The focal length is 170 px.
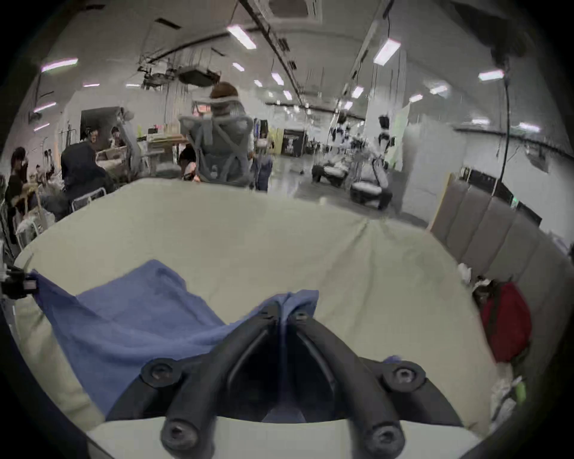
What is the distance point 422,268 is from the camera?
17.99 inches

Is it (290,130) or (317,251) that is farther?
(290,130)

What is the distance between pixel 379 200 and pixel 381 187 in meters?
0.25

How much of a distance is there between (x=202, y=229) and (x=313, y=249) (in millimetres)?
343

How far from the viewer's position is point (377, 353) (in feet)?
0.73

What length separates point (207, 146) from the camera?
980 millimetres

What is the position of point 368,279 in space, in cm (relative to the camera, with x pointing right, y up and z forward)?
(21.0, -13.0, 39.6)

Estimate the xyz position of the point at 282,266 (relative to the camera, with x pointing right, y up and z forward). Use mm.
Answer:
(-11, -89, 403)

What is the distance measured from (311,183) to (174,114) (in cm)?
662.1

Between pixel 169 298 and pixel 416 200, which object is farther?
pixel 416 200

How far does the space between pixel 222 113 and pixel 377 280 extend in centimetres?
109.9

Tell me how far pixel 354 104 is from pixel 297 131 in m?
2.74

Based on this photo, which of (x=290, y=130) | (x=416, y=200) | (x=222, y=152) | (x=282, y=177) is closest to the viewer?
(x=222, y=152)

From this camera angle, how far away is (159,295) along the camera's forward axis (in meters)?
0.25

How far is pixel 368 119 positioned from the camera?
4.21m

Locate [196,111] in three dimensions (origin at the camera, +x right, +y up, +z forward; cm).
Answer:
(-55.3, 72.6, 78.2)

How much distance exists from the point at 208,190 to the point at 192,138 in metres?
0.52

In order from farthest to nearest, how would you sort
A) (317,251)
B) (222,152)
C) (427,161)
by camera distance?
(427,161) → (222,152) → (317,251)

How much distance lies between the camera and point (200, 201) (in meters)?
0.67

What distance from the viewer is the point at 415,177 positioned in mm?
2184

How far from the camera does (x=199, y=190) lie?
2.583 ft

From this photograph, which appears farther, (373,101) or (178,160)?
(373,101)

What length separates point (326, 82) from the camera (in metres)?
5.32
